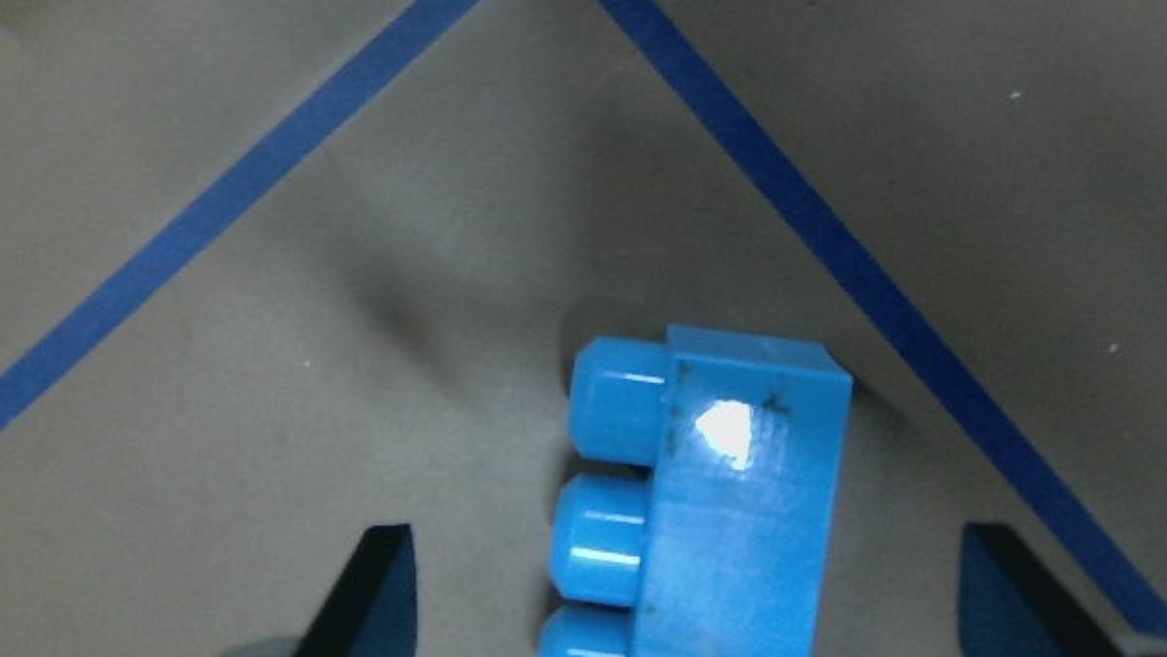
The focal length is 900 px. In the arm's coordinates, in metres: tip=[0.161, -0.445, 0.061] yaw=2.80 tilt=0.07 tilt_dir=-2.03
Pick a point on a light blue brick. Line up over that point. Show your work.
Light blue brick: pixel (704, 526)
Going straight down, the gripper lands at: (683, 492)
Gap right in the picture ≈ 0.004 m
Gap up in the picture ≈ -0.007 m
Picture right, in the arm's axes = (cos(yaw), sin(yaw)) = (cos(2.80), sin(2.80)) = (-0.942, 0.335)
Picture up, in the arm's axes = (-sin(yaw), cos(yaw)) = (-0.335, -0.942)
Move = gap right × picture right + gap up × picture up = 0.004 × (-0.942, 0.335) + (-0.007) × (-0.335, -0.942) = (-0.001, 0.008) m
New position = tip + move = (0.161, -0.445) + (-0.001, 0.008) = (0.160, -0.437) m
Length of the move = √((-0.001)² + 0.008²) = 0.008 m
Lined up already (within 0.02 m)? 0.008 < 0.02, so yes
